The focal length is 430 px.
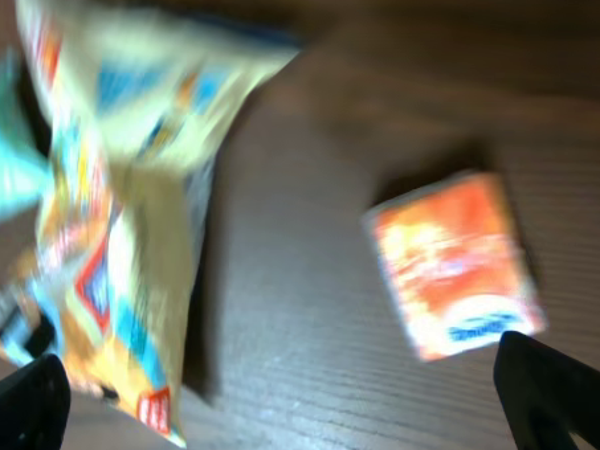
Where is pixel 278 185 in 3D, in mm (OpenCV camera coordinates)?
(-11, -20, 217)

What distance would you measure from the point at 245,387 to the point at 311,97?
0.516ft

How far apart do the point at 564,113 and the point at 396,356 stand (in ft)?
0.449

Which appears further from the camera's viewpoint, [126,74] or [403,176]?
[403,176]

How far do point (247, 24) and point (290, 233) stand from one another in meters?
0.106

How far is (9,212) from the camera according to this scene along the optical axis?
0.783 feet

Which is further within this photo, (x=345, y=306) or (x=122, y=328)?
(x=345, y=306)

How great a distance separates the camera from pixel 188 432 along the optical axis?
0.242 m

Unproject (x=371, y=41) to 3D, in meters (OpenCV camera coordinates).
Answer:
(0.033, -0.086, 0.203)

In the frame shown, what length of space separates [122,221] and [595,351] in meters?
0.220

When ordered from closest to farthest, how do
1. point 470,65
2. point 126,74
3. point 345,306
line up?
point 126,74 < point 470,65 < point 345,306

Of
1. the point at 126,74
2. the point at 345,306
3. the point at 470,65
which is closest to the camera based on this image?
the point at 126,74

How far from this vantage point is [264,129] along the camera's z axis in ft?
0.703

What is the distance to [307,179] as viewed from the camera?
0.705 feet

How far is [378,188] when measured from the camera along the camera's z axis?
211 mm

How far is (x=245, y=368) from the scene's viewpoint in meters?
0.233

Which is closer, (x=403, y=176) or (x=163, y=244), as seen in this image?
(x=163, y=244)

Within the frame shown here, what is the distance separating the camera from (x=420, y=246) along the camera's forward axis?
0.602ft

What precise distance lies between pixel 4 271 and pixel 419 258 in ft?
0.774

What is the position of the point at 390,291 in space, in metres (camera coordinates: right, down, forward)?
(0.044, 0.033, 0.218)

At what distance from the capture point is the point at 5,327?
19.9 centimetres

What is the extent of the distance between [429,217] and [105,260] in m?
0.141

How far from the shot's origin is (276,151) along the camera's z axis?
215 mm
